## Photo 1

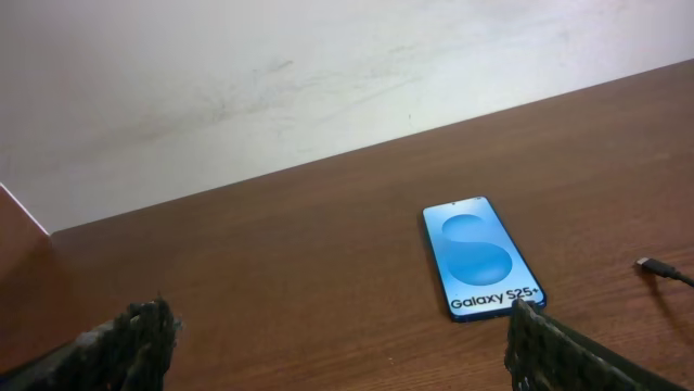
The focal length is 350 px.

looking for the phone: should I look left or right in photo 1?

Right.

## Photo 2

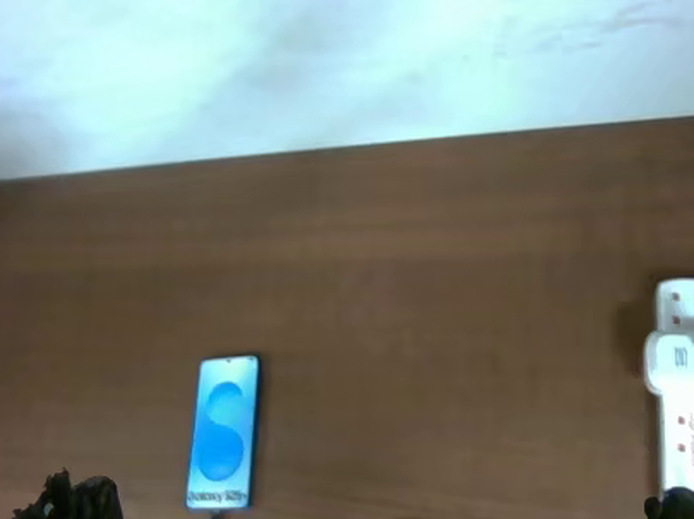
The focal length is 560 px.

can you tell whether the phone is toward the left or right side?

Left.

